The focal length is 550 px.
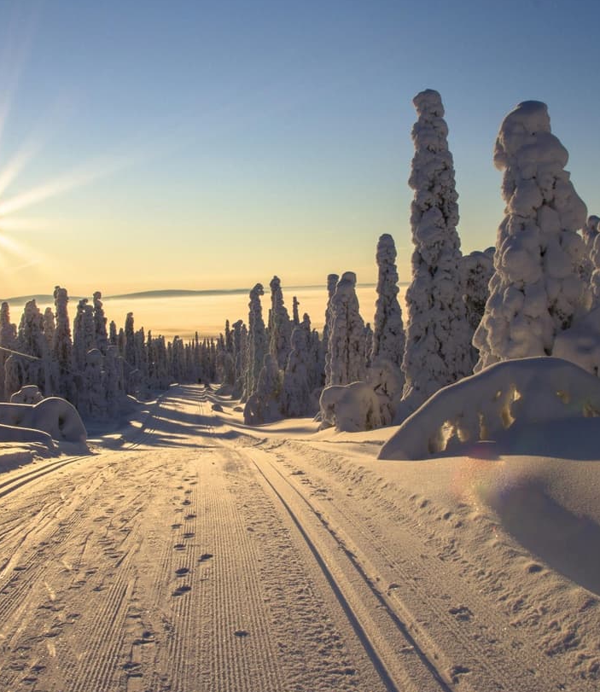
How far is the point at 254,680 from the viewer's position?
3602 millimetres

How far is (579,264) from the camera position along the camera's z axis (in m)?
13.0

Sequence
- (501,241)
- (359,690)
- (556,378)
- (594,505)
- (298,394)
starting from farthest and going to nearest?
(298,394) → (501,241) → (556,378) → (594,505) → (359,690)

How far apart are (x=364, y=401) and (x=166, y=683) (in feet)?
77.4

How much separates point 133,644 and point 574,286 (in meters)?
12.0

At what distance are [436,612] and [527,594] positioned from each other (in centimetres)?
84

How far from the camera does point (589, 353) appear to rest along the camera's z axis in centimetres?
1063

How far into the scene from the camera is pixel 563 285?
1269 centimetres

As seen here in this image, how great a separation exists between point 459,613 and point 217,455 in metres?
12.6

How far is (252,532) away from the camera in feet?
22.3

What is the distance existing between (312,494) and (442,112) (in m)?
19.3

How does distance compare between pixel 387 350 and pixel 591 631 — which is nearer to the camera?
pixel 591 631

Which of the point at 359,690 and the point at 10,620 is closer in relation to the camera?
the point at 359,690

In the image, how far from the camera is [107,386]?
60.4 metres

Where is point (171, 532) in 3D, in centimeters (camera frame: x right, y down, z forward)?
(-162, 235, 686)

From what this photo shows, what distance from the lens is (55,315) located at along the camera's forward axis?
73.6 meters

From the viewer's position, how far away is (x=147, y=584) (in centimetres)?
514

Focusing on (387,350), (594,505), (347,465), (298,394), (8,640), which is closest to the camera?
(8,640)

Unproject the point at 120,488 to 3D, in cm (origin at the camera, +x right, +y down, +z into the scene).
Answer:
(-328, 261, 1002)

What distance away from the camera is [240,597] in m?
4.84

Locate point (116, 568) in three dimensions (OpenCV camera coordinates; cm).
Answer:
(-188, 229, 560)

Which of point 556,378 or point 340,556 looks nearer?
point 340,556

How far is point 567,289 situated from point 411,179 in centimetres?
1181
